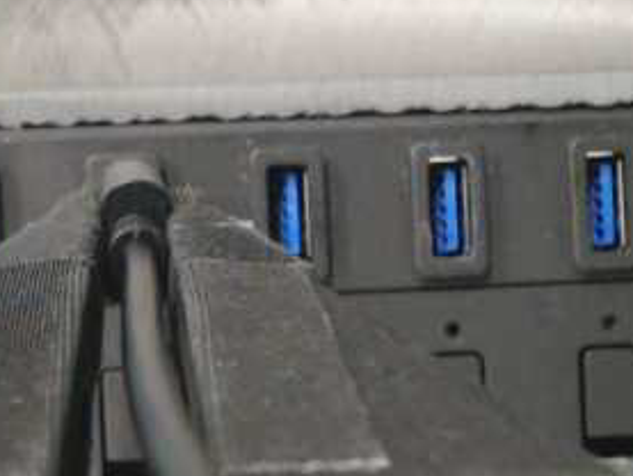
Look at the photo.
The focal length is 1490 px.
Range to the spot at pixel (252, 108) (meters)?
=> 0.188
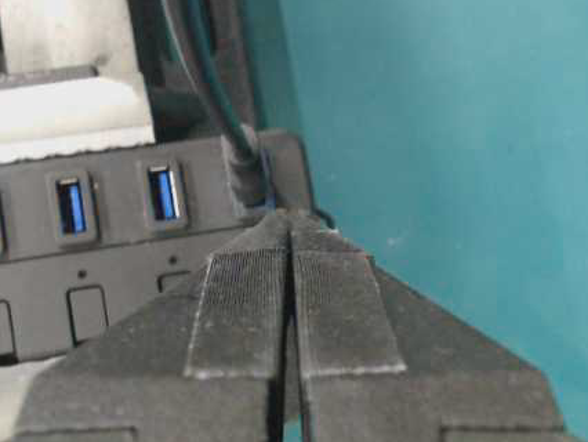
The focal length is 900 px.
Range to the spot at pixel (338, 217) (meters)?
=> 0.277
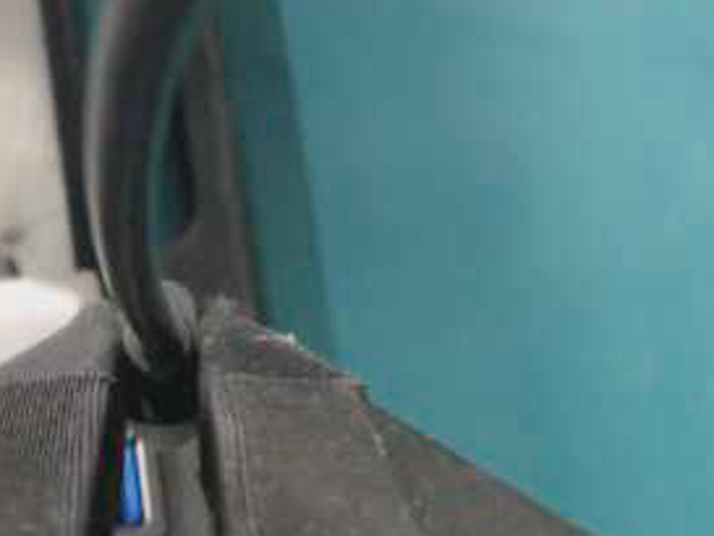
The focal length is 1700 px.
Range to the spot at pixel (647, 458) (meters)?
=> 0.313
